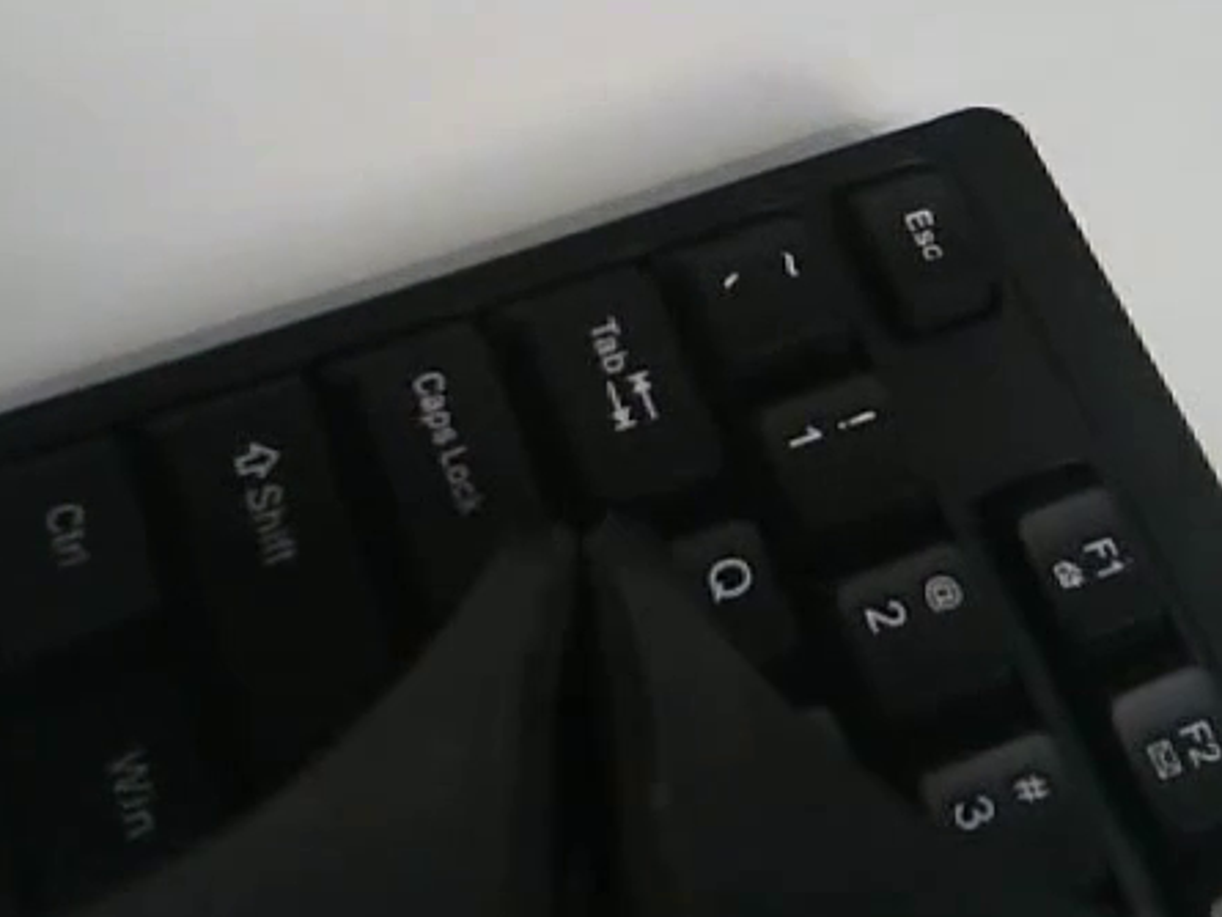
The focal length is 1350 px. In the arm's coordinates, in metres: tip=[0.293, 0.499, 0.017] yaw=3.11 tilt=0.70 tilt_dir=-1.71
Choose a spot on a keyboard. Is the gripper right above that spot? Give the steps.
Keyboard: at (259, 503)
Where the gripper would land: (546, 707)
Error right in the picture ~ -0.031 m
Error up in the picture ~ 0.018 m
Picture right, in the arm's axes = (cos(yaw), sin(yaw)) = (cos(3.11), sin(3.11)) = (-1.000, 0.032)
Picture up, in the arm's axes = (-sin(yaw), cos(yaw)) = (-0.032, -1.000)
Move = error right * picture right + error up * picture up = -0.031 * (-1.000, 0.032) + 0.018 * (-0.032, -1.000) = (0.030, -0.019) m
Target = tip + move = (0.293, 0.499) + (0.030, -0.019) = (0.323, 0.480) m
Length of the move = sqrt(0.030**2 + (-0.019)**2) = 0.036 m
Lined up (within 0.02 m)? 0.036 >= 0.02, so no
